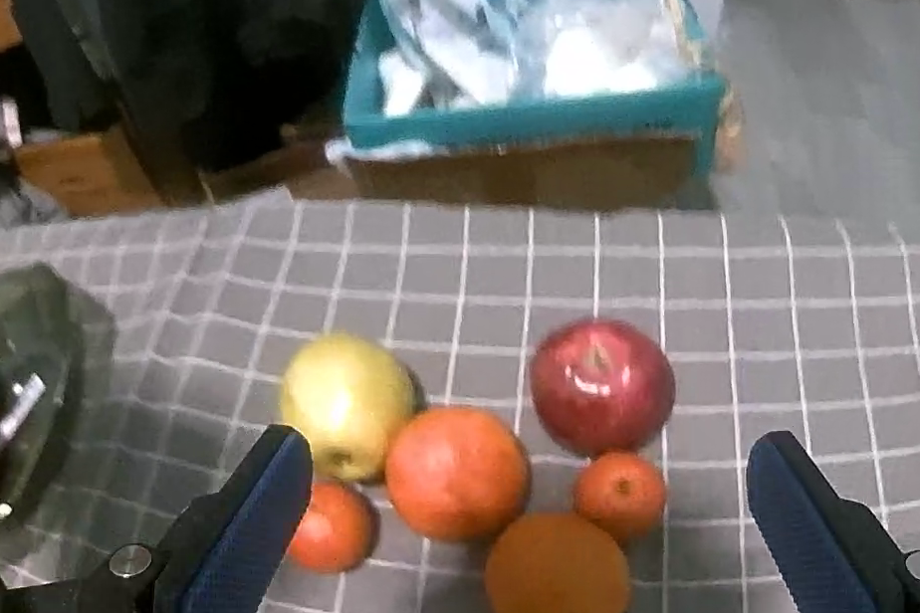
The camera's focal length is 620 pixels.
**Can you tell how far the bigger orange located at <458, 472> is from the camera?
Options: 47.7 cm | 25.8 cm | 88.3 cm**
25.8 cm

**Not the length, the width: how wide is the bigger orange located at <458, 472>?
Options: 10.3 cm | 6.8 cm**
6.8 cm

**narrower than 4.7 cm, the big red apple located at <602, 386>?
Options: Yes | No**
No

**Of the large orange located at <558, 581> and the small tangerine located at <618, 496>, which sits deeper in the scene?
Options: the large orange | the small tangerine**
the small tangerine

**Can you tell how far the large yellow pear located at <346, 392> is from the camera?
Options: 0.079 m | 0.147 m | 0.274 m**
0.274 m

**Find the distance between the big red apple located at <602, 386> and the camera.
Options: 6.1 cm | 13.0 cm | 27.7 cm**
27.7 cm

